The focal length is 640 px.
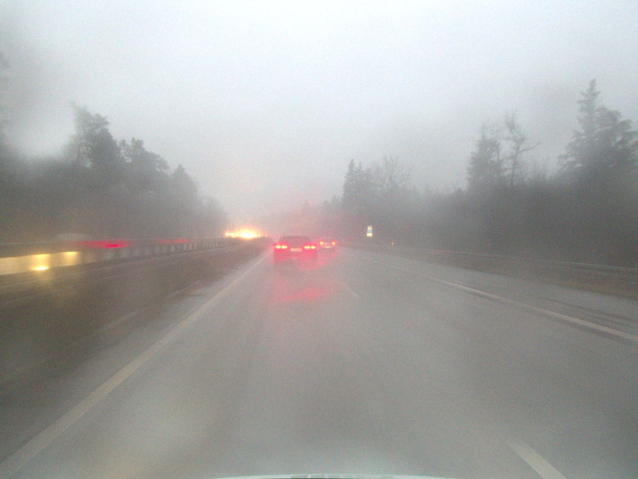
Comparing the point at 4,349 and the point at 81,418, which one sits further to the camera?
the point at 4,349

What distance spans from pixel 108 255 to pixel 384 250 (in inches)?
2646

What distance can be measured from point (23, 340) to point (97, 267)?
4.40 m

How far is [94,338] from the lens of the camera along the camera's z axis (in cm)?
882

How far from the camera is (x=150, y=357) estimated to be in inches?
314

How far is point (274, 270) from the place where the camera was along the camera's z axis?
2551 cm

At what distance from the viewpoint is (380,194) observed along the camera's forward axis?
7951 centimetres

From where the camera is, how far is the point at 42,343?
7618 mm

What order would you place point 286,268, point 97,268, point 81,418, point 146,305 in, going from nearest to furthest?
1. point 81,418
2. point 97,268
3. point 146,305
4. point 286,268

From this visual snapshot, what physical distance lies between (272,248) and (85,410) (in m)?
19.8

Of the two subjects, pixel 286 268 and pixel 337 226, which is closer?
pixel 286 268

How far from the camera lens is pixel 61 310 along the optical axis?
9.64 meters

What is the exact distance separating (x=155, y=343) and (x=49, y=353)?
1.76 meters

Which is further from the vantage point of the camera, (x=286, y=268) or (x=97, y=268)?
(x=286, y=268)

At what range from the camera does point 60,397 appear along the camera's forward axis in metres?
6.11

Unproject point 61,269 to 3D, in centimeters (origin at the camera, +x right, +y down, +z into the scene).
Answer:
(-444, 49, 1103)

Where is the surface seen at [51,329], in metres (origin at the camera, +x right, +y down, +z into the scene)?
(-3.35, 1.07, 8.00)

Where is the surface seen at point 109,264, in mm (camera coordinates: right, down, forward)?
(-4486, 509, 13723)

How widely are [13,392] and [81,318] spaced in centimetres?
258

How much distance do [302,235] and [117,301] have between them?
1418cm

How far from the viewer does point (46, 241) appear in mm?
10166

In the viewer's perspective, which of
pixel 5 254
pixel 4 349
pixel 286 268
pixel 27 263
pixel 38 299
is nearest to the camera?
pixel 4 349

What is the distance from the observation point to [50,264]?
35.8ft
